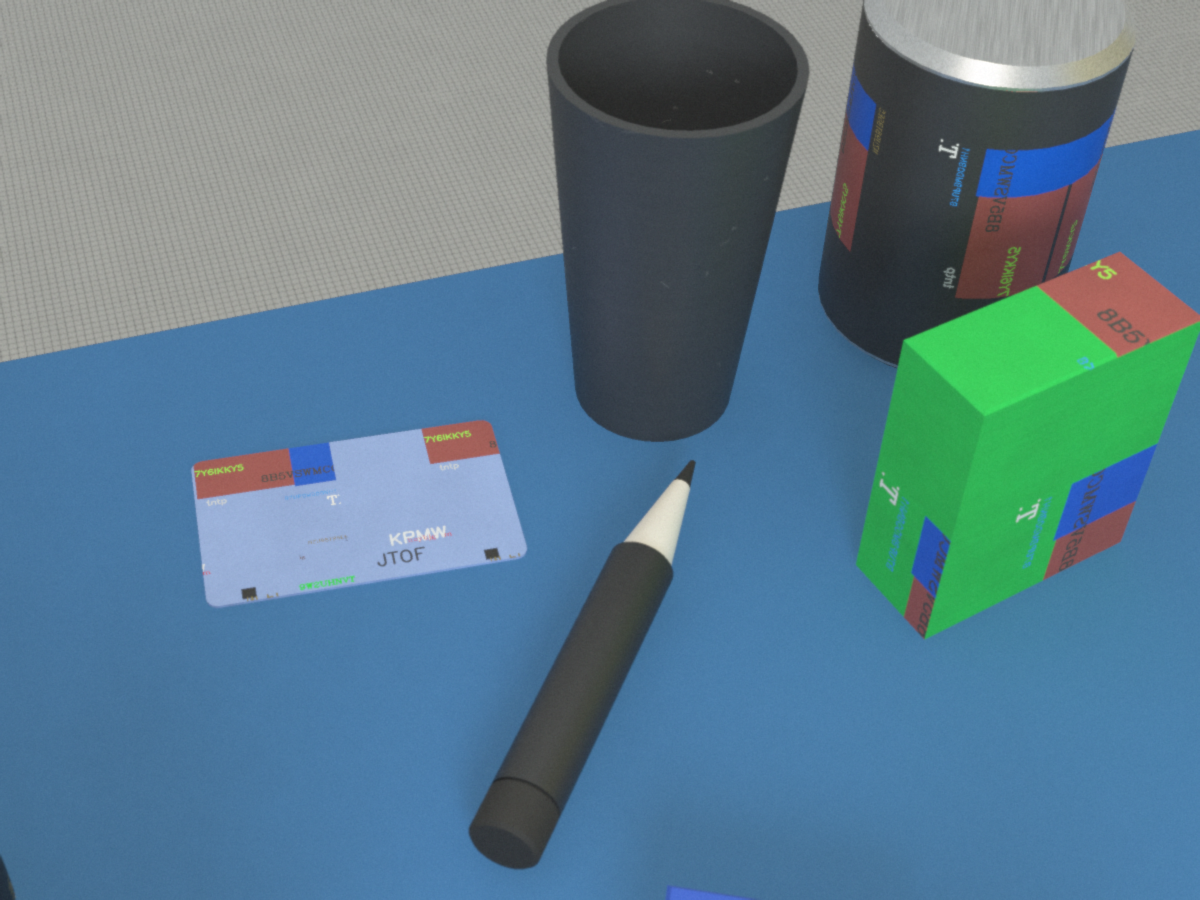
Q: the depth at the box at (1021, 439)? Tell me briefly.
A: Approximately 409 millimeters.
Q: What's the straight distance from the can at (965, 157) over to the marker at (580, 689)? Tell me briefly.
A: My estimate is 177 millimeters.
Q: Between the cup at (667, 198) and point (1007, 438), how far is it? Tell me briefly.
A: Just about 102 millimeters.
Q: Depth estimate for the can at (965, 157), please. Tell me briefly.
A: Estimated at 462 millimeters.
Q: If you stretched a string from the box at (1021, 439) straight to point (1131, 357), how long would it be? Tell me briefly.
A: Estimated: 34 millimeters.
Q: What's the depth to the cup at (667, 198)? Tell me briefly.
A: Its depth is about 427 millimeters.
